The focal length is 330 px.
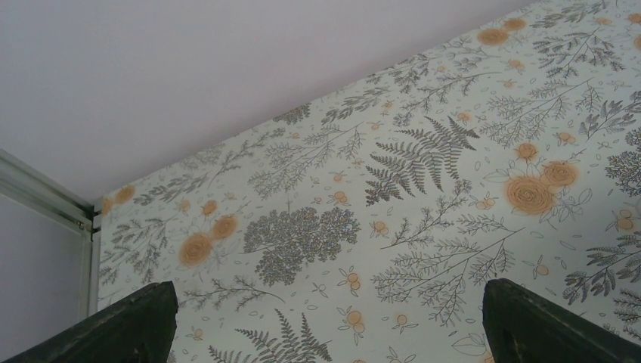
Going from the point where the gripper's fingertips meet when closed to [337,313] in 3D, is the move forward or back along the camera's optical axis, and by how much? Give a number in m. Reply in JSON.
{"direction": "forward", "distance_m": 0.209}

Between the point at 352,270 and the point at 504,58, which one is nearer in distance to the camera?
the point at 352,270

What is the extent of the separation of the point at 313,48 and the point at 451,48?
0.672 feet

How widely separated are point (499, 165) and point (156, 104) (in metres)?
0.415

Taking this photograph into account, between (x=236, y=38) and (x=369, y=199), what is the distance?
0.249m

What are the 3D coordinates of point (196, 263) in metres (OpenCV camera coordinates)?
(-0.140, 0.093, 0.366)

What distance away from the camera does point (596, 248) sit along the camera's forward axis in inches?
11.25

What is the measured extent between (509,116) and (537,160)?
6.8cm

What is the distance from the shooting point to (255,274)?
34.3 centimetres

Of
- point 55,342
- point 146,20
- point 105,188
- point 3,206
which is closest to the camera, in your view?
point 55,342

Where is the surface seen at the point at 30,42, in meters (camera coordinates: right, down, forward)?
(-0.292, -0.138, 0.325)

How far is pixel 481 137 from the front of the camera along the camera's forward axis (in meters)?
0.377

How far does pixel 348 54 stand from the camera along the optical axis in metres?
0.460

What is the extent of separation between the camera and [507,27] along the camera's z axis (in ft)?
1.547

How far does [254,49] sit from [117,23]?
14.7 cm

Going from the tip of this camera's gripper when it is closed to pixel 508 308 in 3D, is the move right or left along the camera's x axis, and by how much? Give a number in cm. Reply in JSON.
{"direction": "right", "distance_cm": 4.5}

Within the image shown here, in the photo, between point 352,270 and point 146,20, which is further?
point 146,20

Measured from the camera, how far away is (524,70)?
16.47 inches

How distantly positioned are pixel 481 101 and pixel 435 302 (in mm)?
256

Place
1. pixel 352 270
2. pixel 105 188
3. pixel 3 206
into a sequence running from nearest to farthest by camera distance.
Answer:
pixel 352 270 → pixel 3 206 → pixel 105 188

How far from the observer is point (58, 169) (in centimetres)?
42.6

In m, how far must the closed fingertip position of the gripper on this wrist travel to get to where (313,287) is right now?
0.238

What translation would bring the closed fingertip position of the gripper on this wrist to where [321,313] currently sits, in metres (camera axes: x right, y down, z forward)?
(-0.002, 0.090, 0.212)

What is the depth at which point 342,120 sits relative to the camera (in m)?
0.440

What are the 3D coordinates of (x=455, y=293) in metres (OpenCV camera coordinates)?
(0.120, 0.101, 0.291)

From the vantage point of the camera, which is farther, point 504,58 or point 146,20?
point 504,58

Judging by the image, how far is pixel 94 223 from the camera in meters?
0.455
